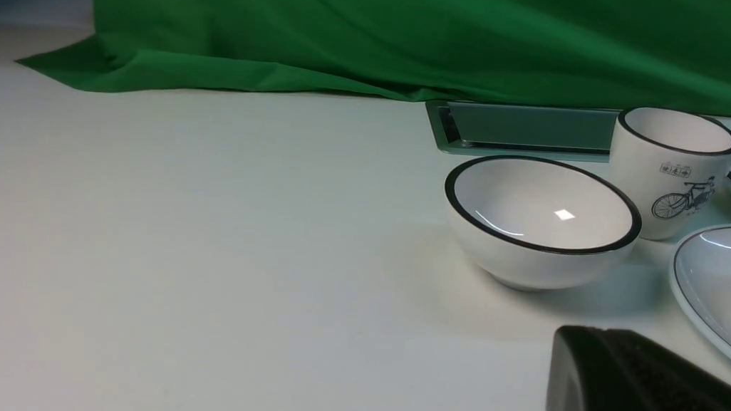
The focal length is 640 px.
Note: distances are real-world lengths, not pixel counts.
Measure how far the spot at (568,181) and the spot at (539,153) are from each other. Approx. 143 millimetres
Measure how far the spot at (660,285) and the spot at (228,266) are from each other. Approx. 267 millimetres
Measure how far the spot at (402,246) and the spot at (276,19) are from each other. Approx. 309 millimetres
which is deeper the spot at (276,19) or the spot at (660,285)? The spot at (276,19)
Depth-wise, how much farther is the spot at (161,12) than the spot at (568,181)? Approx. 195 millimetres
